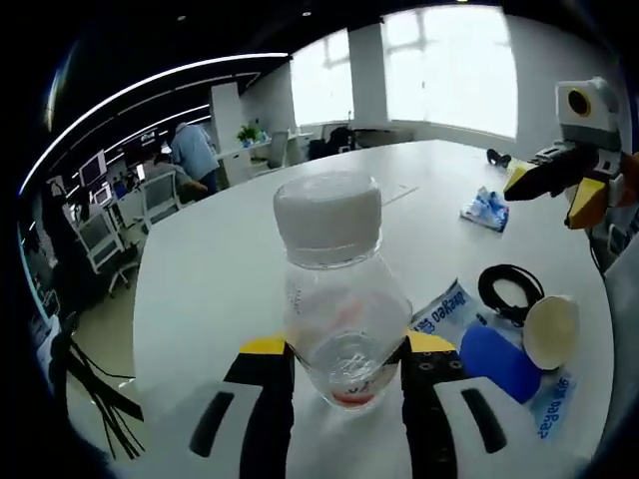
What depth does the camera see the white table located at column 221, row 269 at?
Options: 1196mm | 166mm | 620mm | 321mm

321mm

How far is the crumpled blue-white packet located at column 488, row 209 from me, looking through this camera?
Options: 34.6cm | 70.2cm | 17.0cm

34.6cm

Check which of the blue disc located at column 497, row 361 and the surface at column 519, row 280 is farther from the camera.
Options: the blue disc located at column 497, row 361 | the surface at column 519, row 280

the surface at column 519, row 280

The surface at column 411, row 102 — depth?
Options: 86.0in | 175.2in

86.0in

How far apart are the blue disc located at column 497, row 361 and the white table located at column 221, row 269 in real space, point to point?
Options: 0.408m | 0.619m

0.408m

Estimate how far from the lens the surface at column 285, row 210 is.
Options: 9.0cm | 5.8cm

5.8cm

